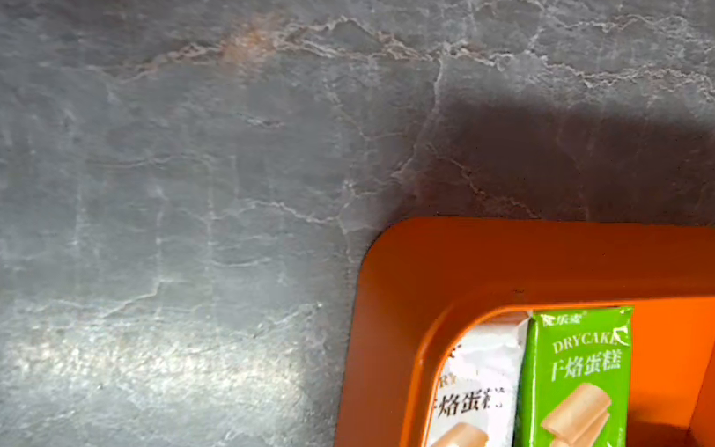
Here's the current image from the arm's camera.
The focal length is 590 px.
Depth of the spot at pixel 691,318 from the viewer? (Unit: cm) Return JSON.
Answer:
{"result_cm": 26.5}
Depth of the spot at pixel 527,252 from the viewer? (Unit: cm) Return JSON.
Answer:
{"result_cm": 19.2}
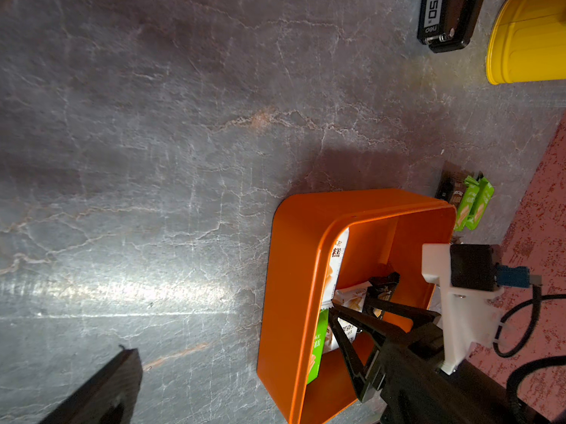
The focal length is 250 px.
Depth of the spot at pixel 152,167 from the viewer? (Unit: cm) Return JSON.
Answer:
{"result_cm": 14.1}
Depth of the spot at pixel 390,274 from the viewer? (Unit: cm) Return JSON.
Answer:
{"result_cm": 32.8}
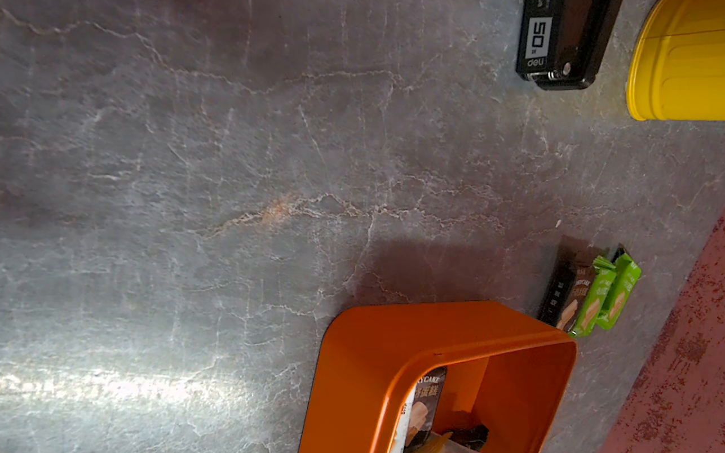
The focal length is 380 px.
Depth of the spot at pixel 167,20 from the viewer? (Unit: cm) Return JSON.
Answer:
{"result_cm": 13.0}
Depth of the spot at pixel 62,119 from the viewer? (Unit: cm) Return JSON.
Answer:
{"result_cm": 11.4}
